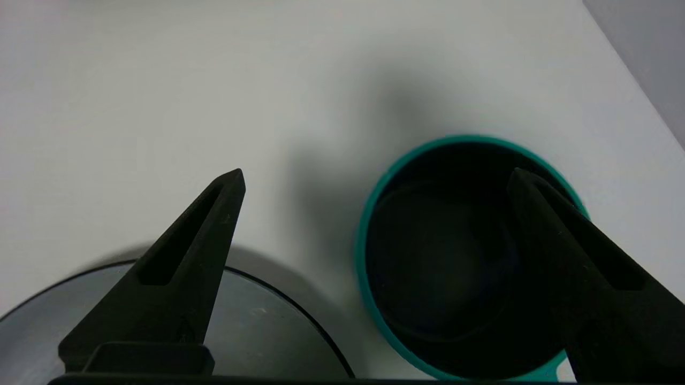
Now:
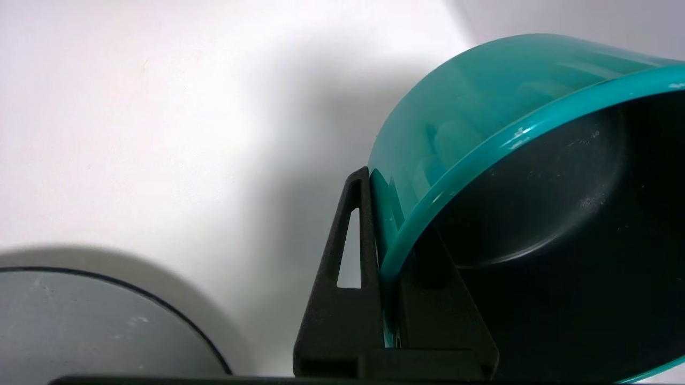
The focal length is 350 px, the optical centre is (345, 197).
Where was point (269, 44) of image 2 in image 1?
[370, 35]
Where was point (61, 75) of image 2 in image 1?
[189, 82]
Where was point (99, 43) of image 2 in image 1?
[217, 50]
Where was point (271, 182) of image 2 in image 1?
[378, 174]
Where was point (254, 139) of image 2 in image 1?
[360, 132]
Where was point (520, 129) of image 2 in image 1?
moved
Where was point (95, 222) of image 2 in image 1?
hidden
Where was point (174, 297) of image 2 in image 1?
[291, 289]
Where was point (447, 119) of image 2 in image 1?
moved
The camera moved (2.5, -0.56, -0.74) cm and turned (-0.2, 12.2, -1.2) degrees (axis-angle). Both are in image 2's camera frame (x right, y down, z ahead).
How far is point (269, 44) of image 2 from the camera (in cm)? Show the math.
Same point in image 1: (370, 35)
Lens distortion: small
Corrected for the turn = (370, 35) rotated by (0.2, -12.2, 1.2) degrees = (299, 32)
Parallax in x = 299 - 269 = 30 px
Pixels from centre = 299 - 345 = -46 px
Depth = (focal length * move right - pixels from centre * move ahead) / parallax = (350 * 2.5 - (-46) * (-0.74)) / 30 = (875 - 34.04) / 30 = 840.96 / 30 = 28.0 cm
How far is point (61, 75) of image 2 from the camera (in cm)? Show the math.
Same point in image 1: (189, 82)
Lens distortion: small
Corrected for the turn = (189, 82) rotated by (0.2, -12.2, 1.2) degrees = (91, 61)
Parallax in x = 91 - 61 = 30 px
Pixels from centre = 91 - 345 = -254 px
Depth = (focal length * move right - pixels from centre * move ahead) / parallax = (350 * 2.5 - (-254) * (-0.74)) / 30 = (875 - 187.96) / 30 = 687.04 / 30 = 22.9 cm
